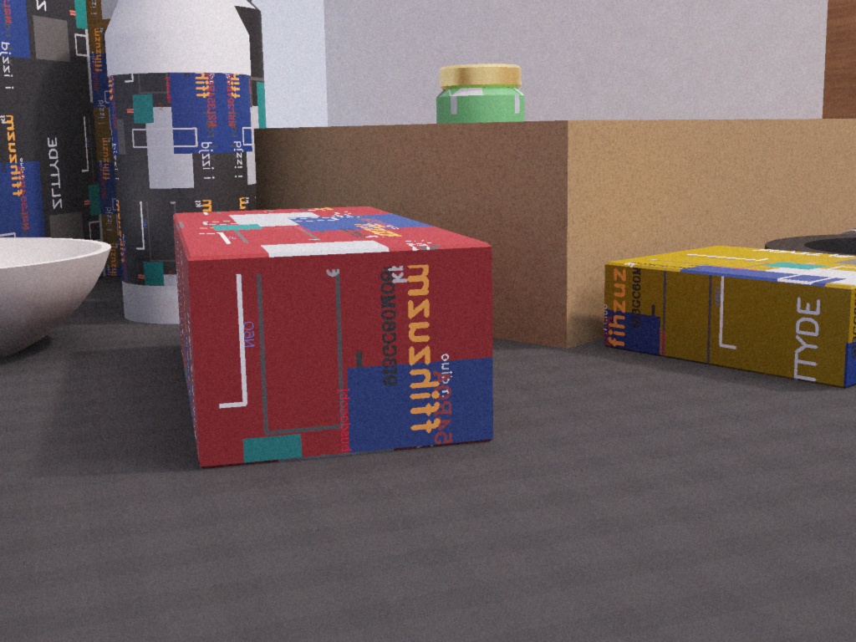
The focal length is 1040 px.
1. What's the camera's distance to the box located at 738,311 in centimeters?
31.0 cm
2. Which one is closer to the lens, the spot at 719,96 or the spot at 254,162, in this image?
the spot at 254,162
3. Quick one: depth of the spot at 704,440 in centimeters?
24.3 cm
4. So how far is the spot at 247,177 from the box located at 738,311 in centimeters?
20.3 cm
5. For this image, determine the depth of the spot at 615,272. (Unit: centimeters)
34.2 cm
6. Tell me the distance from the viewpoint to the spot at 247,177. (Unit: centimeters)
41.7 cm
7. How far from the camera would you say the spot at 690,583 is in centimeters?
16.7 cm
